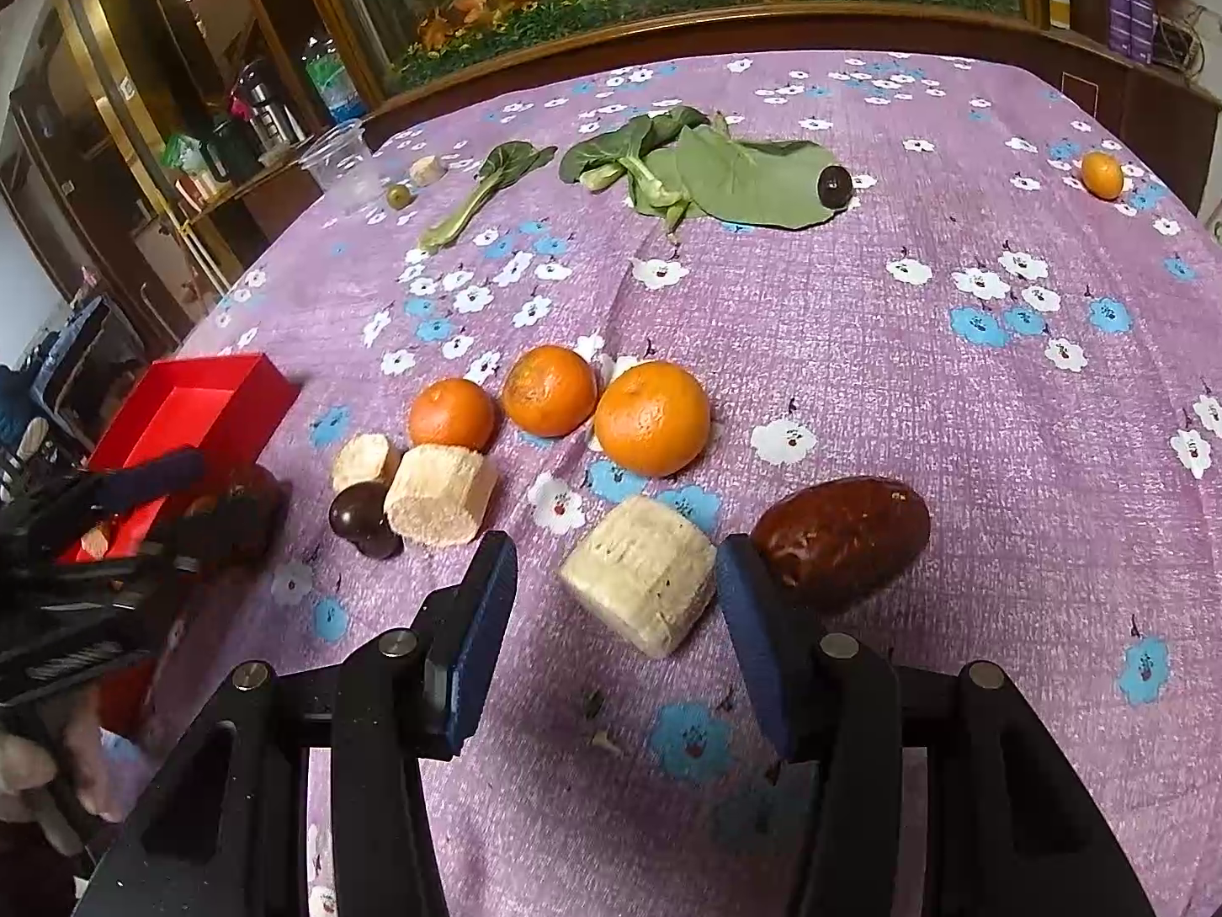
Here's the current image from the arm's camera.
> If a reach ended at the dark brown fruit at pixel column 838, row 537 instead of the orange at pixel column 651, row 423, which way must the arm go to fix it, right or left?
Left
> Would pushing the dark brown fruit at pixel column 838, row 537 away from the orange at pixel column 651, row 423 send it rightward in this image?
Yes
